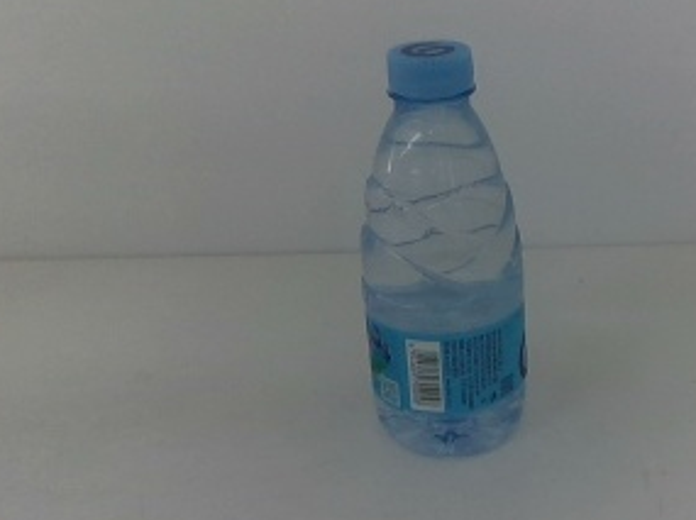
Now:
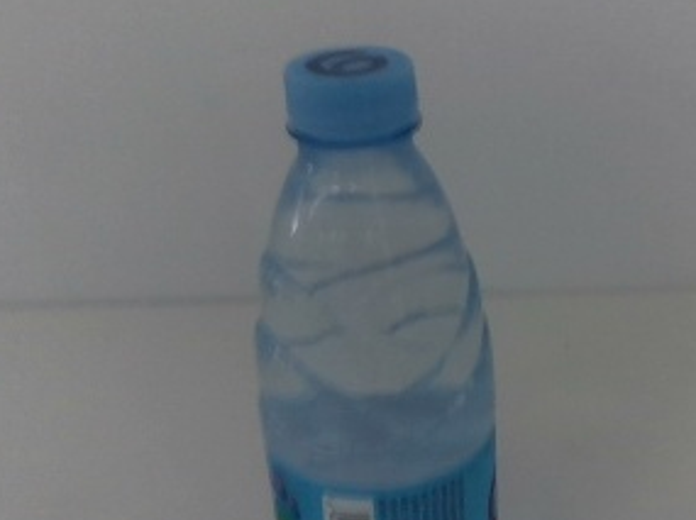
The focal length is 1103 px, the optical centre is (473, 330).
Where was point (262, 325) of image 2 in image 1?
[368, 226]
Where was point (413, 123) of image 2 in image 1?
[471, 88]
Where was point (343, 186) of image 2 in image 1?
[425, 130]
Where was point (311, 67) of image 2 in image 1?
[404, 51]
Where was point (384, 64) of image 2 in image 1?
[452, 50]
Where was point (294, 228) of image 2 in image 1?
[388, 165]
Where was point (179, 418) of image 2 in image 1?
[286, 326]
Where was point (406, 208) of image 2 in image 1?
[466, 153]
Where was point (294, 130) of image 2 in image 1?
[391, 93]
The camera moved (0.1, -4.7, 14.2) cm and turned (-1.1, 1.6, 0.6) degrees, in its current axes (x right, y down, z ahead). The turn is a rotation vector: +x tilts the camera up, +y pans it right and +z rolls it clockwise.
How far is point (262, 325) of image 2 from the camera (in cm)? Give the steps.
Match in image 1: (368, 226)
Lens distortion: small
Without the rotation = (368, 226) rotated by (1.1, -1.6, -0.6) degrees = (335, 206)
Shift in y = 206 − 325 = -119 px
Pixels from centre = 206 − 330 = -124 px
Depth = (focal length × move down − pixels from centre × move ahead) / shift = (1103 × (-4.7) − (-124) × 14.2) / (-119) = (-5184.1 − (-1760.8)) / (-119) = -3423.3 / (-119) = 28.8 cm
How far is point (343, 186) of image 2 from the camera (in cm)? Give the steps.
Match in image 1: (425, 130)
Lens distortion: small
Without the rotation = (425, 130) rotated by (1.1, -1.6, -0.6) degrees = (392, 108)
Shift in y = 108 − 186 = -78 px
Pixels from centre = 108 − 330 = -222 px
Depth = (focal length × move down − pixels from centre × move ahead) / shift = (1103 × (-4.7) − (-222) × 14.2) / (-78) = (-5184.1 − (-3152.4)) / (-78) = -2031.7 / (-78) = 26.0 cm
